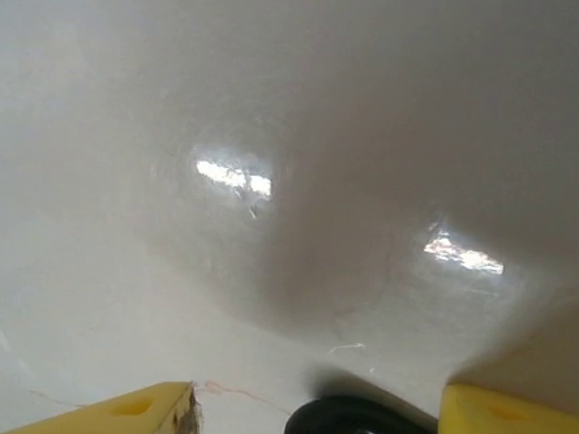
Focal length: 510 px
1. Guess how far pixel (244,47) is from the lens.
1. 312 mm 2. 71 mm 3. 149 mm
2
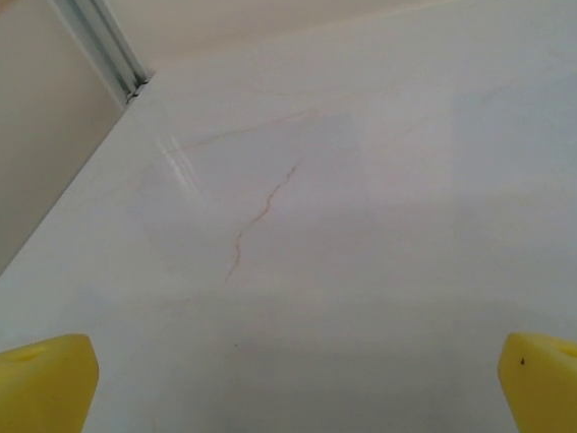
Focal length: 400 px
2. Guess how far pixel (367,429) is from the lens.
1. 149 mm 2. 76 mm 3. 292 mm 4. 571 mm
1
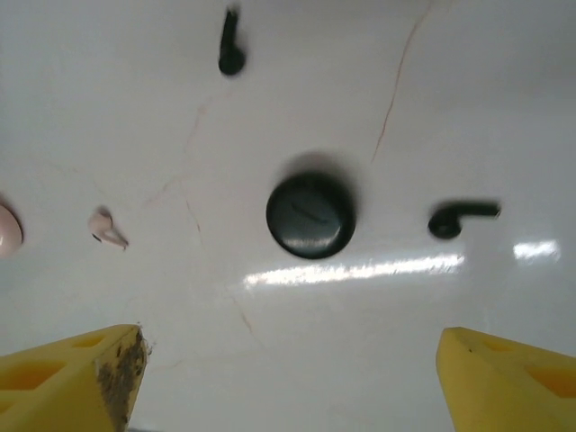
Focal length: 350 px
3. Guess how far pixel (92,338) is from the lens.
1. 173 mm 2. 370 mm 3. 791 mm 4. 81 mm
4
